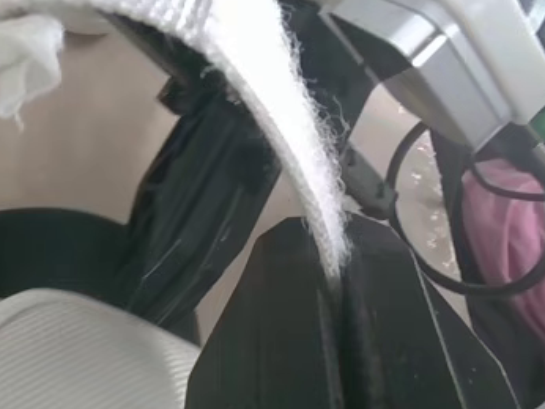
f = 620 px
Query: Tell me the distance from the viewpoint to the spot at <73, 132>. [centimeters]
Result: That's 23.1 cm.
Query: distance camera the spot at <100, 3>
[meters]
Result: 0.064 m or so.
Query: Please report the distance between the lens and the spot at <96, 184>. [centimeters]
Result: Estimated at 22.5 cm.
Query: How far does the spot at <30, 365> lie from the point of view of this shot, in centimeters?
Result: 13.8 cm, roughly.
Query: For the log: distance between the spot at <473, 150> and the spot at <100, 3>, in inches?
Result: I'd say 4.1 in.
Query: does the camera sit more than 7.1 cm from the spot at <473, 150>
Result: yes
